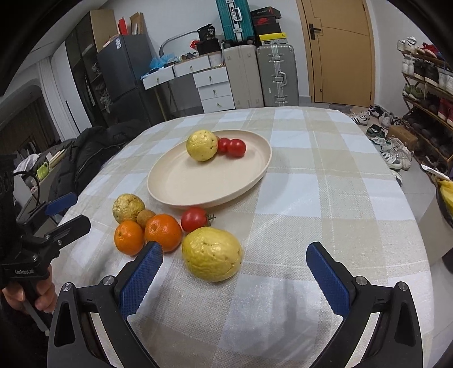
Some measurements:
If you set the big yellow fruit located at (213, 253) next to the red tomato located at (236, 147) on a table, which would be smaller?
[a] the red tomato
[b] the big yellow fruit
Answer:
a
Measured against the dark jacket located at (98, 143), does the red tomato located at (236, 147) sit left or right in the frame?
[a] left
[b] right
Answer:
b
right or left: where does the dark jacket located at (98, 143) have to go to get to the big yellow fruit located at (213, 253)?
[a] right
[b] left
Answer:
a
Is the dark jacket located at (98, 143) closer to the camera than the big yellow fruit located at (213, 253)? Choose closer if so, farther if not.
[a] closer
[b] farther
Answer:
b
Regarding the picture, is the red tomato located at (236, 147) down or up from the big yellow fruit located at (213, 253)?
[a] up
[b] down
Answer:
a
Versus the big yellow fruit located at (213, 253), is the red tomato located at (236, 147) closer or farther in camera depth?
[a] closer
[b] farther
Answer:
b
To reach the big yellow fruit located at (213, 253) in this image, which way should the dark jacket located at (98, 143) go vertically?
[a] down
[b] up
Answer:
a
